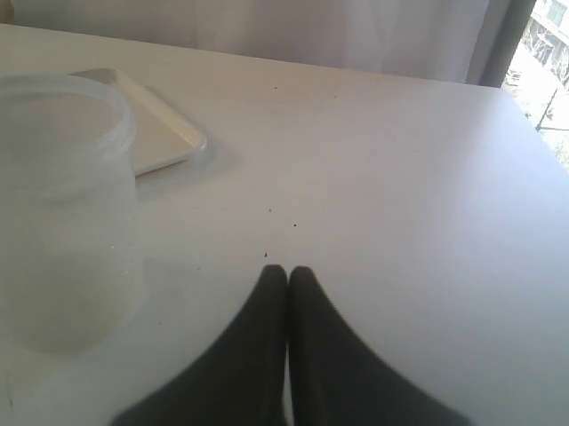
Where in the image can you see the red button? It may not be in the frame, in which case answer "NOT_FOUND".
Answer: NOT_FOUND
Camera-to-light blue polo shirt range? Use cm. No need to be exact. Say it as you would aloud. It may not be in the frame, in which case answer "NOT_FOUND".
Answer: NOT_FOUND
So is pixel (87, 234) further from the camera than 29 centimetres, would you say?
Answer: No
How far back from the lens is pixel (430, 21)? Use cm. No need to be exact. Say it as you would aloud.
Answer: Sixty-one centimetres
